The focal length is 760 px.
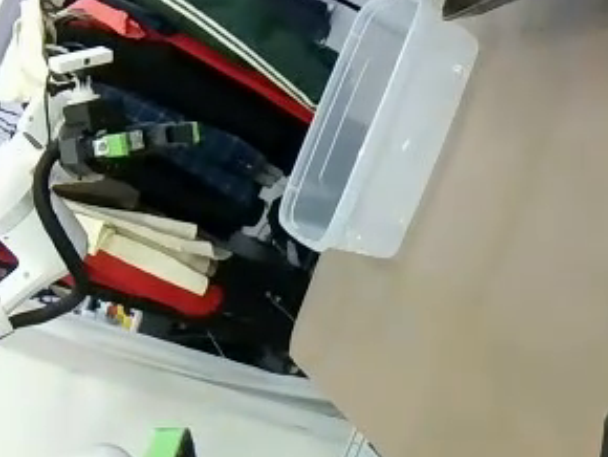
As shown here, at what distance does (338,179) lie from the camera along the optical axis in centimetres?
99.7

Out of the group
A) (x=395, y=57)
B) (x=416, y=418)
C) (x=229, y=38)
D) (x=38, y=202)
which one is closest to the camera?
(x=416, y=418)

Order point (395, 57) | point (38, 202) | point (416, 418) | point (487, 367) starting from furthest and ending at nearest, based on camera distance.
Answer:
point (395, 57) > point (38, 202) > point (416, 418) > point (487, 367)

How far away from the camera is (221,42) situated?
6.242ft

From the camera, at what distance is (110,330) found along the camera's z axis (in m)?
2.369

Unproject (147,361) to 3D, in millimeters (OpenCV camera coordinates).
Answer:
(-475, 398, 2227)

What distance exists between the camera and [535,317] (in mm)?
623

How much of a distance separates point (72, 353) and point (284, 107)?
916 mm

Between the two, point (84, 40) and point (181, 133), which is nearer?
point (181, 133)

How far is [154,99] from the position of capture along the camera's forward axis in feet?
6.425

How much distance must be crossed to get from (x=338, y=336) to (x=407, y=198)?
21.8 centimetres

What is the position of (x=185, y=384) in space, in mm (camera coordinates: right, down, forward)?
(-347, 449, 2140)

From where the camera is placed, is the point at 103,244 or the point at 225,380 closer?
the point at 103,244

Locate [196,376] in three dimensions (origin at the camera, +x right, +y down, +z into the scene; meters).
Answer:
(-0.329, 0.442, 2.233)

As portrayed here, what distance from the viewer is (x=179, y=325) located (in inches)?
104.93

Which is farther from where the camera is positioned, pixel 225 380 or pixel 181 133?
pixel 225 380

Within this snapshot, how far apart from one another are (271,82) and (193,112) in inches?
8.73

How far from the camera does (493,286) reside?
69.9 cm

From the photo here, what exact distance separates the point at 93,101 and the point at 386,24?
0.383 meters

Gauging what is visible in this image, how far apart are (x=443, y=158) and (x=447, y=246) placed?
12.6 cm

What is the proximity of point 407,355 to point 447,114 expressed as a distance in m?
0.287

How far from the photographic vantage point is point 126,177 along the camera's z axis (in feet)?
6.698

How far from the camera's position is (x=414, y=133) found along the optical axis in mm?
851
